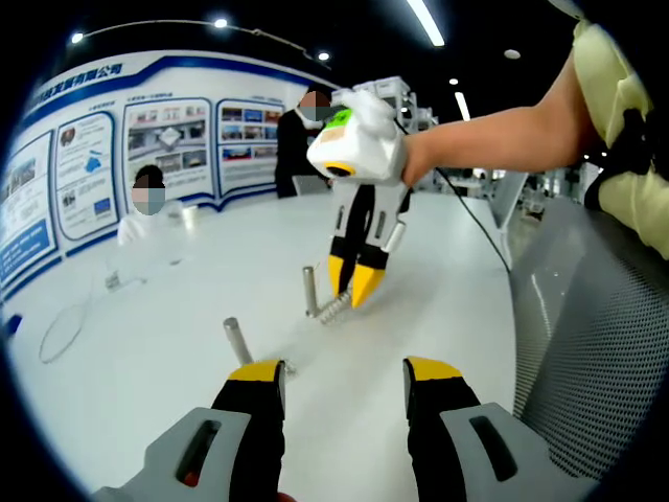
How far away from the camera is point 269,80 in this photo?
1.977 meters

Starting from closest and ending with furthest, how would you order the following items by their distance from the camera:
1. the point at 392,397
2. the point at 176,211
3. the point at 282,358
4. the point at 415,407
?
the point at 415,407, the point at 392,397, the point at 282,358, the point at 176,211

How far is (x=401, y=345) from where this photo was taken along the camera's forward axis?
0.630 ft

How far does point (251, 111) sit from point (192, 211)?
1.983 metres

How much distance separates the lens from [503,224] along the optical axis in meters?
0.811

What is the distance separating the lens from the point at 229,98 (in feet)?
5.612

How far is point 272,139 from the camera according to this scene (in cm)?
235.5

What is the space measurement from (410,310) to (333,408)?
0.147 meters

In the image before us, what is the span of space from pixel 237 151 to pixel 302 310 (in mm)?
2412

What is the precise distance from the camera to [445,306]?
0.797 feet

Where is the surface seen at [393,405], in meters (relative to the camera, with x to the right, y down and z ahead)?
(0.039, 0.109, 0.133)

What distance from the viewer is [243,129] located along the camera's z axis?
78.54 inches

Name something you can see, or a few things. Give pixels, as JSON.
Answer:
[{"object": "wall boards", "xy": [167, 131]}]

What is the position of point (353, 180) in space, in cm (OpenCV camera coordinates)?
(1.3, -7.3, 20.2)

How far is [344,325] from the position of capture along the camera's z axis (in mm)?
225

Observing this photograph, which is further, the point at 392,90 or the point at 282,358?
the point at 392,90

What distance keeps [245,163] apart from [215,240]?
6.673 feet

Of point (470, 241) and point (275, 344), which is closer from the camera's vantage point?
point (275, 344)
